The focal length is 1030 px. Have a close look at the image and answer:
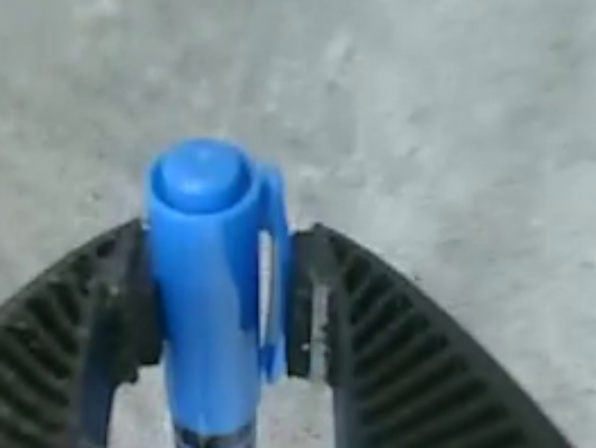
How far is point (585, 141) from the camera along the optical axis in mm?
200

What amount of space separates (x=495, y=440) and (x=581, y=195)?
11.5 centimetres

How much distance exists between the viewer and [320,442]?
23.1cm

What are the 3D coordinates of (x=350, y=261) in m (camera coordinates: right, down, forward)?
(0.006, 0.005, 0.128)

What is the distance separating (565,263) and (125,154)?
9.1cm

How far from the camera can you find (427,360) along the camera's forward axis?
0.366 ft

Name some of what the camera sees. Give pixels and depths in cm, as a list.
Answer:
- blue pen (207,270): 12.6 cm

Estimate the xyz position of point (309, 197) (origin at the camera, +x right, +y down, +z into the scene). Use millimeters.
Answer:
(2, -5, 205)

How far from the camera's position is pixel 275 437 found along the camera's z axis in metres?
0.231

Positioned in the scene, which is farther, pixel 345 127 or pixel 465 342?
pixel 345 127

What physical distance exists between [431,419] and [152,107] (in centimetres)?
11.0

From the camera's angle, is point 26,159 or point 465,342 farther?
point 26,159

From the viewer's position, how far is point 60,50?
191 millimetres

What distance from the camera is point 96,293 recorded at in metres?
0.119

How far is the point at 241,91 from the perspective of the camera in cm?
19.5

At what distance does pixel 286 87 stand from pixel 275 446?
8.4cm

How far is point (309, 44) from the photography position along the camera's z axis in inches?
7.52
